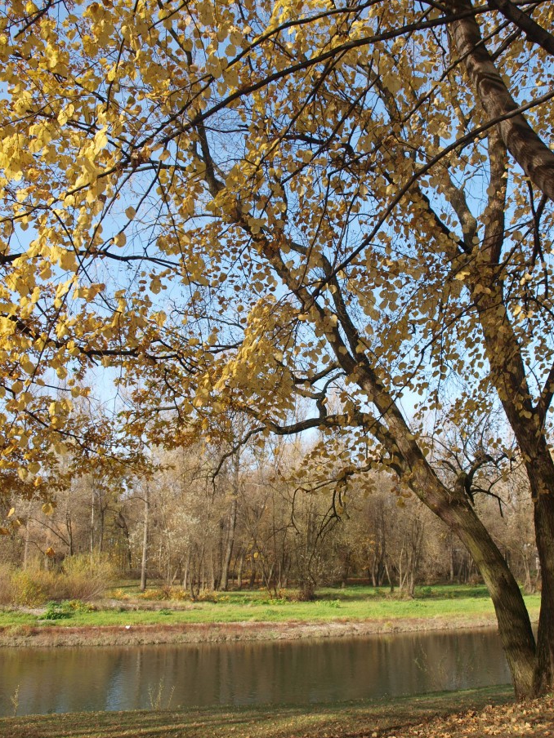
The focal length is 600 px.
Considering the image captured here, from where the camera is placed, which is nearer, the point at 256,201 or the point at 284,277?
the point at 256,201

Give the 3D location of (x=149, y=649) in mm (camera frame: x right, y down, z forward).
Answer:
(-4348, 9553, 20114)

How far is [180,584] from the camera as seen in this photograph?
35.3 m

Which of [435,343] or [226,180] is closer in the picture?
[226,180]

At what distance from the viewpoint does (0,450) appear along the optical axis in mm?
5898

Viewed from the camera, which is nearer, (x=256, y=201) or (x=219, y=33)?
(x=219, y=33)

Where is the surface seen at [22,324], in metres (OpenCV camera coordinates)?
(-2.04, -0.35, 4.83)

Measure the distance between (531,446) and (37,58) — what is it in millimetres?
5890

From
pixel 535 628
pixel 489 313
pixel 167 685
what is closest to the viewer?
pixel 489 313

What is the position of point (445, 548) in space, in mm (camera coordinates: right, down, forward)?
(10928, 11614, 37992)

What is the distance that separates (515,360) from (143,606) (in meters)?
24.1

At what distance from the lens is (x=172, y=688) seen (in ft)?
46.0

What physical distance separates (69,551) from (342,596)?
15.6 metres

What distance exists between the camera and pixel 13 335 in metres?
3.87

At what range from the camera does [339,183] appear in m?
4.54

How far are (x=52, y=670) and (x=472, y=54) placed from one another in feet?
59.3

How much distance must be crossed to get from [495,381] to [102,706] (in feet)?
38.9

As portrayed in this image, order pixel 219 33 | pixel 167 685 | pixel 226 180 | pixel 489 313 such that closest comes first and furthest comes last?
pixel 219 33 → pixel 226 180 → pixel 489 313 → pixel 167 685

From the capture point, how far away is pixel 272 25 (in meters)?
4.29

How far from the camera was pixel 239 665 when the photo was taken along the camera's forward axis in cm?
1749

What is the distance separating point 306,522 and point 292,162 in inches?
957

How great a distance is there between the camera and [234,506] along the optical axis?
3135cm

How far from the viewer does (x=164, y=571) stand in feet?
117
